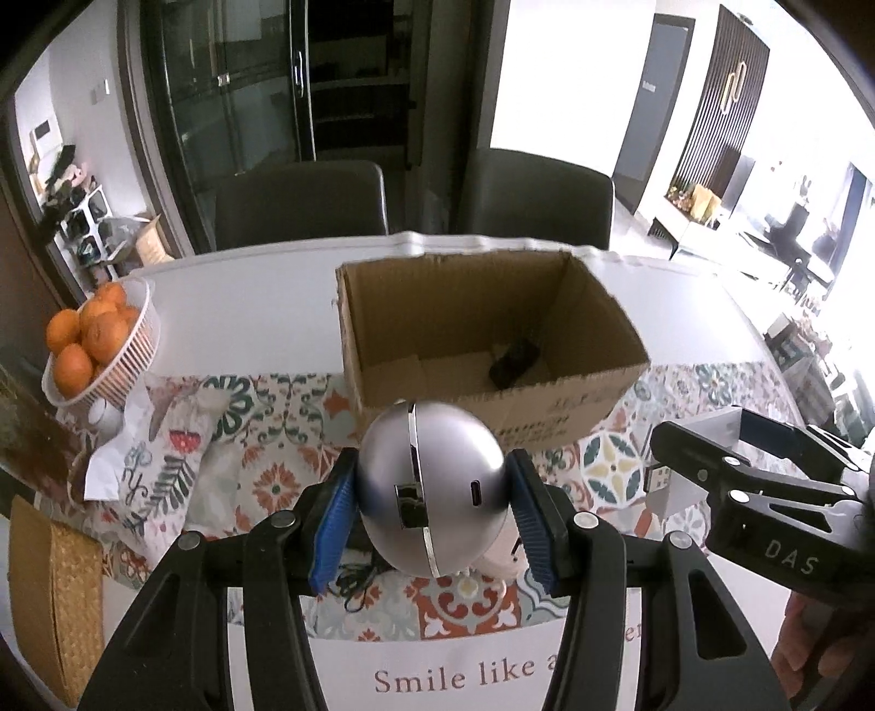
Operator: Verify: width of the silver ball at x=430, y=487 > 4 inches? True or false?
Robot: False
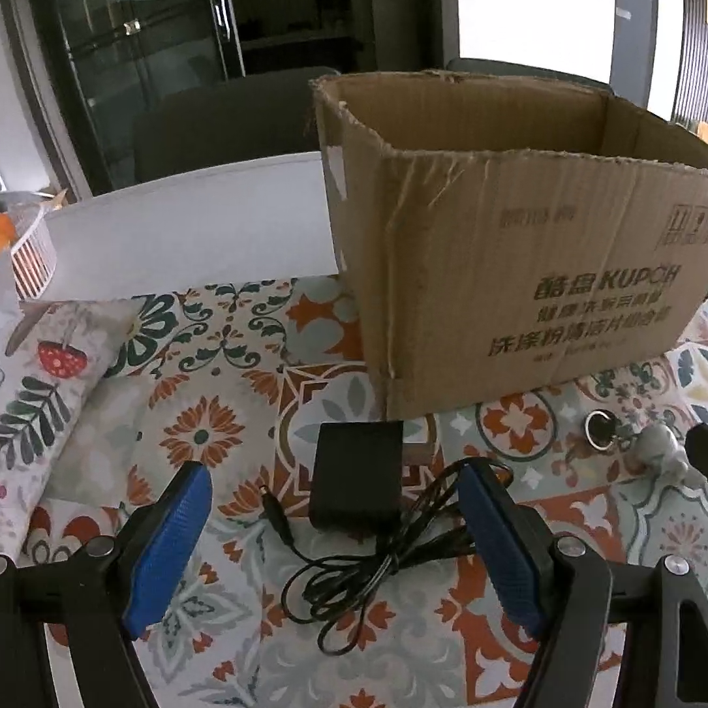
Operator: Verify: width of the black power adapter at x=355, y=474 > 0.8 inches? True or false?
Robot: True
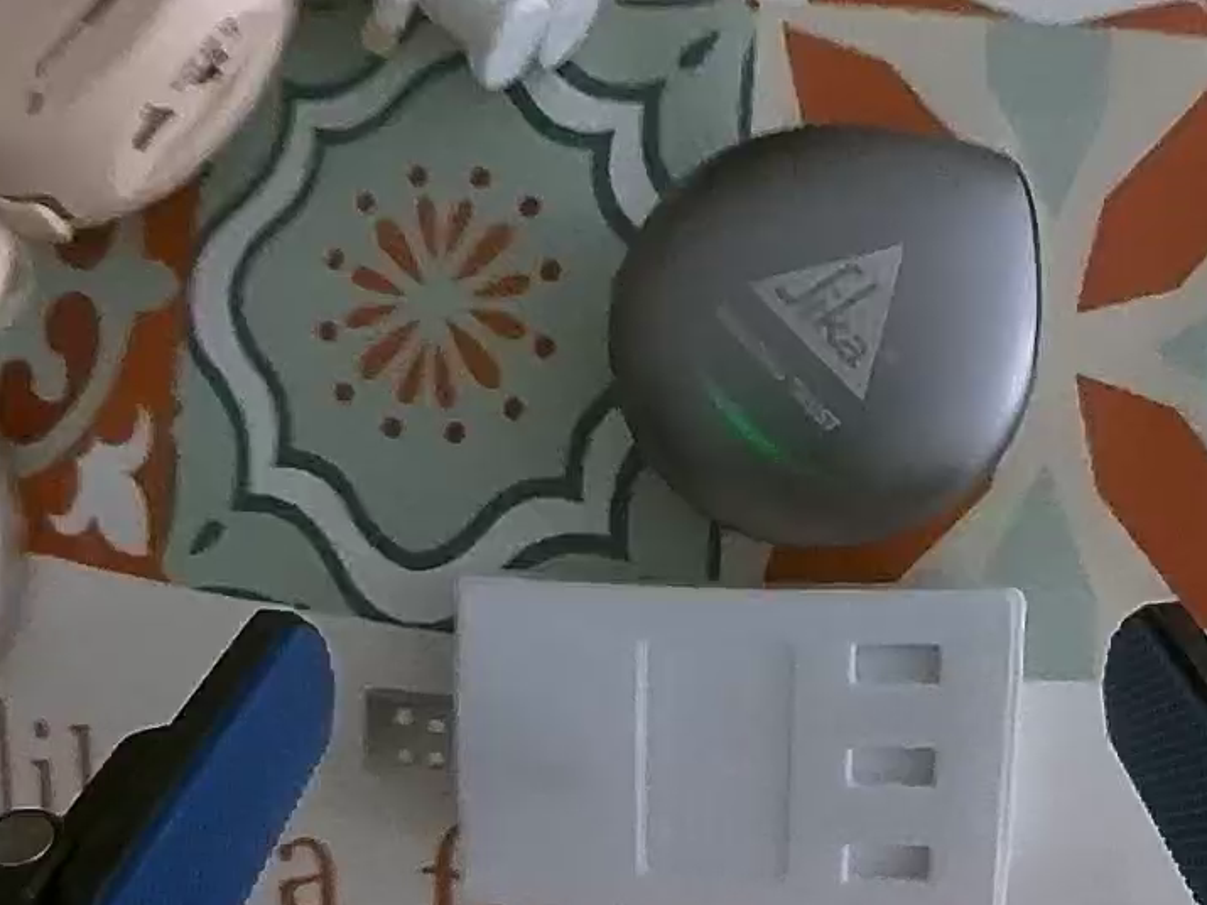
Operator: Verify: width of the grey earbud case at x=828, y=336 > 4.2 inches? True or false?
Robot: False
